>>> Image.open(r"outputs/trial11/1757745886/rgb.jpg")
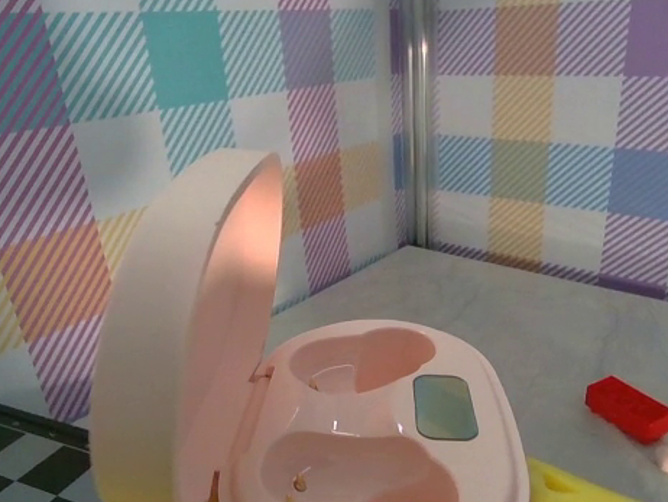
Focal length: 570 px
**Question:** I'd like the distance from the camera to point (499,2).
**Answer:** 76.7 cm

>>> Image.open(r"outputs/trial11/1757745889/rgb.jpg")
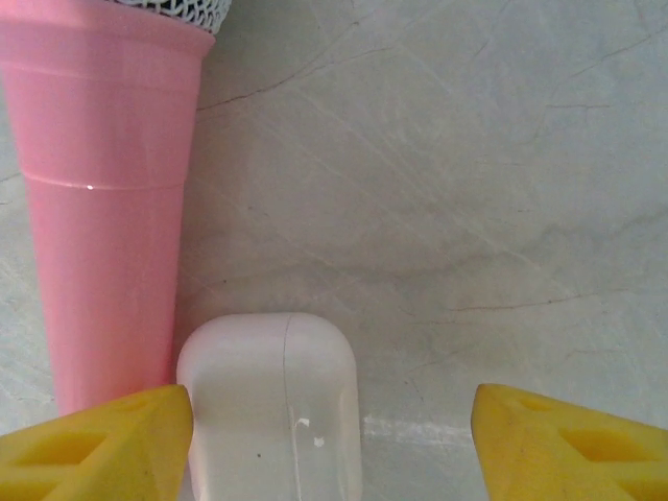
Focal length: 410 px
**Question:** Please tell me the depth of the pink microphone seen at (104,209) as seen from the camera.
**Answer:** 7.7 cm

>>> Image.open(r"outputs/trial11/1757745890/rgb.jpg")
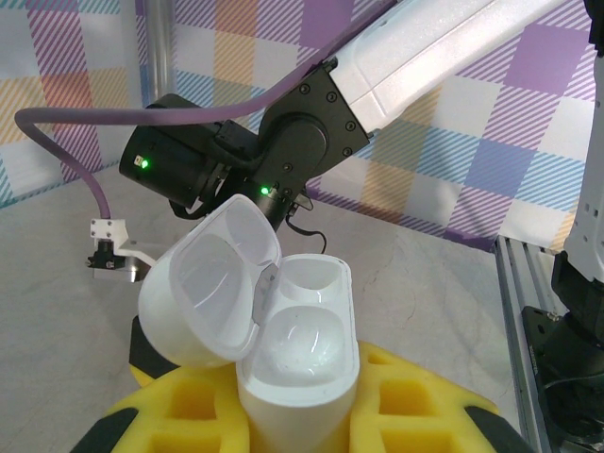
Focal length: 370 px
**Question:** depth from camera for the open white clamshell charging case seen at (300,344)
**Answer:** 7.3 cm

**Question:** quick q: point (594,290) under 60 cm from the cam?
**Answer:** yes

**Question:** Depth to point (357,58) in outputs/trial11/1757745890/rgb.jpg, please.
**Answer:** 22.1 cm

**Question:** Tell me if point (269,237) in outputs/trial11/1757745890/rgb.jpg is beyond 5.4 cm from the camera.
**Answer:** yes

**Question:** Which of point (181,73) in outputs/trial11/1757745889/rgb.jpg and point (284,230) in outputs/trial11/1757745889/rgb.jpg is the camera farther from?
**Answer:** point (284,230) in outputs/trial11/1757745889/rgb.jpg

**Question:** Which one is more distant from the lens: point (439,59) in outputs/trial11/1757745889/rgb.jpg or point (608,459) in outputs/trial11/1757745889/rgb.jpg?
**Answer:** point (439,59) in outputs/trial11/1757745889/rgb.jpg

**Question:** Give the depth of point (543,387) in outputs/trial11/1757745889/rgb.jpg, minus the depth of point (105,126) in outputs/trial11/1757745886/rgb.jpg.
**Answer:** -43.0 cm

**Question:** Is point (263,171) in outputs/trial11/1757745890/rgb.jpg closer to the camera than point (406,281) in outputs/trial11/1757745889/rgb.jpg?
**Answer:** no

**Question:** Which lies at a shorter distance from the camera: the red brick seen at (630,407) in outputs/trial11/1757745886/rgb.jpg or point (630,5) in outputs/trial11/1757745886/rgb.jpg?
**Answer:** the red brick seen at (630,407) in outputs/trial11/1757745886/rgb.jpg

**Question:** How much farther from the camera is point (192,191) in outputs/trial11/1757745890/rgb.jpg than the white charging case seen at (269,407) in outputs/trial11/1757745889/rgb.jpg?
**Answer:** 17.0 cm

